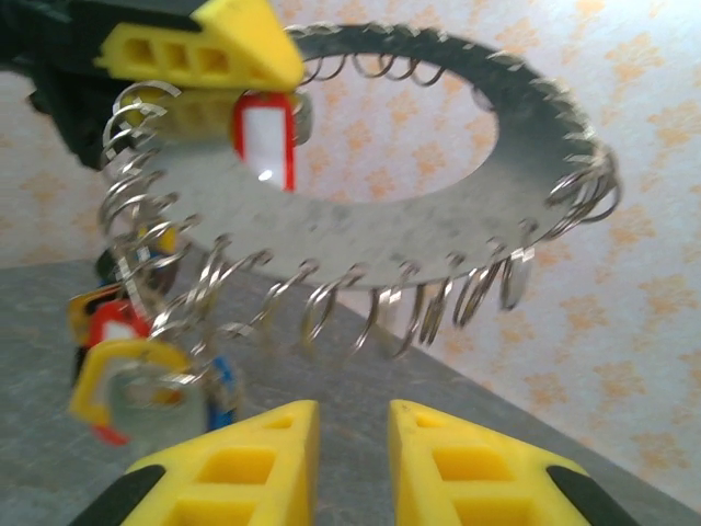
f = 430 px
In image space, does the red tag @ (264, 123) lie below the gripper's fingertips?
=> No.
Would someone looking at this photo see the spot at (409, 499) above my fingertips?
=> No.
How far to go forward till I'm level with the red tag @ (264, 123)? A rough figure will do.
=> Roughly 9 centimetres ahead of the tips.
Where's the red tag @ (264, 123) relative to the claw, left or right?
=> My answer: left.
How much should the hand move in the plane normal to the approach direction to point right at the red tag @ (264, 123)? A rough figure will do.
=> Shift 3 centimetres left and 5 centimetres up.
